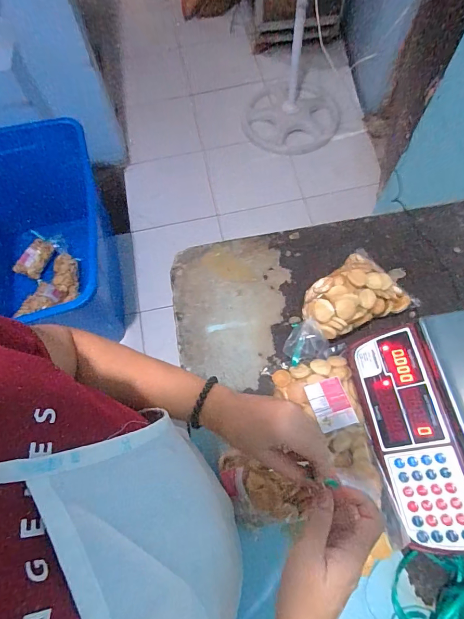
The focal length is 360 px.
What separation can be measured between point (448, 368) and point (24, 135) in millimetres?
1542

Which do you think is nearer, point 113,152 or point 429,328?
point 429,328

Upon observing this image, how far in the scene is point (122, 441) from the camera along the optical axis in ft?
0.803

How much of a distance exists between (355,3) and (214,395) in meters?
2.267

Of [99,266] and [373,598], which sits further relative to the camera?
[99,266]

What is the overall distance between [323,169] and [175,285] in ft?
4.511

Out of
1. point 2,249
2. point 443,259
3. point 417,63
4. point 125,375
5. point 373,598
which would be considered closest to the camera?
point 125,375

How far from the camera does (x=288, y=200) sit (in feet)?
5.675

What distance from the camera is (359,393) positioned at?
0.565 meters

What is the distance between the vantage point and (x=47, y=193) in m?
1.494

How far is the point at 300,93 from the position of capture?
1914 mm

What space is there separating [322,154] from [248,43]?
2.883 feet

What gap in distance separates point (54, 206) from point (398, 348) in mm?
1490

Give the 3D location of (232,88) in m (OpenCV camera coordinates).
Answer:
(-0.003, -1.198, 2.003)

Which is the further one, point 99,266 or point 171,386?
point 99,266

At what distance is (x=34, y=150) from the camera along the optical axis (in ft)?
4.531

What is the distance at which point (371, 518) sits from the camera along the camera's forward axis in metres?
0.322

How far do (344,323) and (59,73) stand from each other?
4.958 ft

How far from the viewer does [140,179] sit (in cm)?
178.9

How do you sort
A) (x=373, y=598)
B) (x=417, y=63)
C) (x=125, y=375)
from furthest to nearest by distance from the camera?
(x=417, y=63) > (x=373, y=598) > (x=125, y=375)

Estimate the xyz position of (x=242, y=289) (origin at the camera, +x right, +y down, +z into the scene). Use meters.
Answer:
(0.017, -0.036, 0.671)

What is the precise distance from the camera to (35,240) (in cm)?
153.2

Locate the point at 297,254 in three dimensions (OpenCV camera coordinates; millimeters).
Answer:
(122, -102, 691)
